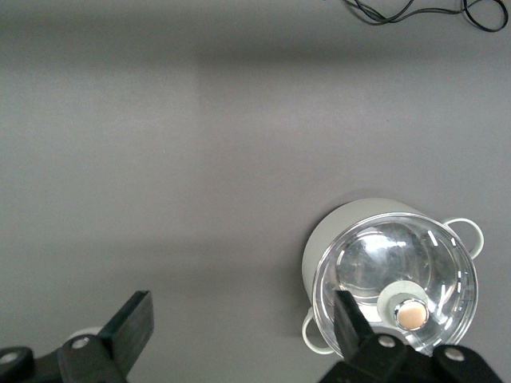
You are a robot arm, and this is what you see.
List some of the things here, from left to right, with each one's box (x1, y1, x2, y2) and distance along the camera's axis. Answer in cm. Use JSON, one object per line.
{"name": "white pot", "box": [302, 199, 484, 354], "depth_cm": 47.9}
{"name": "glass pot lid", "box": [312, 213, 477, 355], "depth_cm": 52.1}

